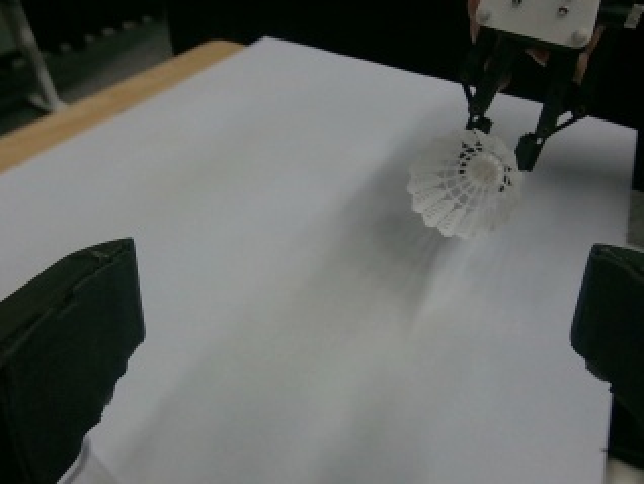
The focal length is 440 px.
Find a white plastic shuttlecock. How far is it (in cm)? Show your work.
Location: (466, 175)
Edge pixels: (413, 202), (518, 164)
Apparent span = sqrt((518 - 413)^2 + (202 - 164)^2) = 112 px
Actual span ≈ 6.8 cm
Depth = focal length * actual span / apparent span = 440 * 6.8 / 112 = 26.7 cm
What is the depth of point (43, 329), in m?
0.06
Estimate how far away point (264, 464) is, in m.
0.22
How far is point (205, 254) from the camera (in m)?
0.33
